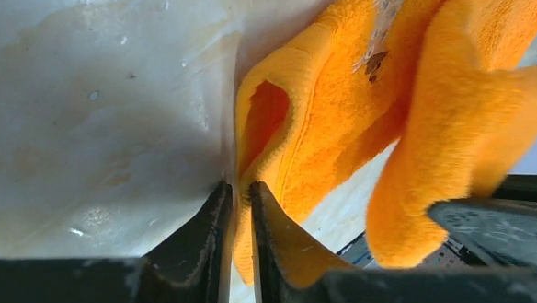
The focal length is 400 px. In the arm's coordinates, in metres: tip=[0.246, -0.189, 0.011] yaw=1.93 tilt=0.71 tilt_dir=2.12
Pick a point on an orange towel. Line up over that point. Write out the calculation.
Orange towel: pixel (325, 93)
Spot straight below the gripper: (241, 191)
Offset right in the image ≈ 0.032 m
Offset up in the image ≈ 0.034 m
Image right, in the arm's axes = (cos(yaw), sin(yaw)) = (cos(1.93), sin(1.93)) = (-0.352, 0.936)
Image up, in the arm's axes = (-sin(yaw), cos(yaw)) = (-0.936, -0.352)
Move = offset right * image right + offset up * image up = 0.032 * (-0.352, 0.936) + 0.034 * (-0.936, -0.352) = (-0.043, 0.018) m
New position = tip + move = (0.246, -0.189) + (-0.043, 0.018) = (0.203, -0.171) m
Length of the move = sqrt((-0.043)^2 + 0.018^2) = 0.047 m
Lined up to begin with (within 0.02 m)? 0.047 >= 0.02, so no
